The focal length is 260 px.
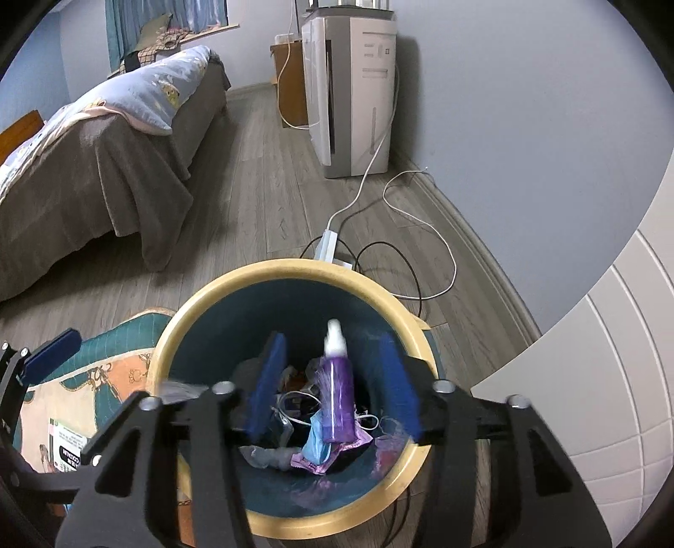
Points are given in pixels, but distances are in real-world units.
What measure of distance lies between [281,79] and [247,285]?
1.282m

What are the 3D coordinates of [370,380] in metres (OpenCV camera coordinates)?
(0.050, 0.141, 0.328)

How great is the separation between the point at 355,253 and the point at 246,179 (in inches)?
21.83

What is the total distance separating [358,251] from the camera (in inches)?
25.42

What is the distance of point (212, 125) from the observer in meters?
1.463

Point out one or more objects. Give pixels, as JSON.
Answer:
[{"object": "white nozzle", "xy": [335, 343]}]

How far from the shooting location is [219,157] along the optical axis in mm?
1059

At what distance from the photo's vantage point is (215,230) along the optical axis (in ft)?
2.348

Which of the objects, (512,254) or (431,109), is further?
(431,109)

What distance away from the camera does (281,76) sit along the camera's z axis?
1014 mm

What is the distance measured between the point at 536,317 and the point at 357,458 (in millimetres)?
427

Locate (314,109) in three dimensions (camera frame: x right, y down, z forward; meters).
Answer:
(-0.069, -0.591, 0.786)

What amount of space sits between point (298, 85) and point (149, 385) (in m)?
1.401

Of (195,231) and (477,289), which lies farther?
(195,231)

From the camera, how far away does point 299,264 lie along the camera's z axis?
264 millimetres

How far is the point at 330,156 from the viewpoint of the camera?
0.801m

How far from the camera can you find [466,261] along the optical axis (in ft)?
1.963

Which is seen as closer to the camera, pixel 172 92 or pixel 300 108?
pixel 172 92
